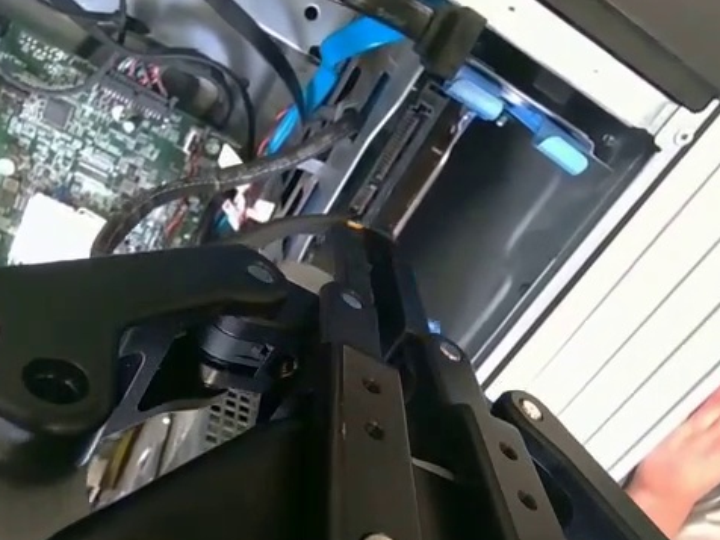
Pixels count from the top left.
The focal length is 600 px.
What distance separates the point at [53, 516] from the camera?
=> It's roughly 6.5 cm from the lens.
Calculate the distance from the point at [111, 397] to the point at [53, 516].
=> That's roughly 1.5 cm.
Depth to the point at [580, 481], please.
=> I'd say 10.5 cm.
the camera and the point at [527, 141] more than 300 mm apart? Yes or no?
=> No
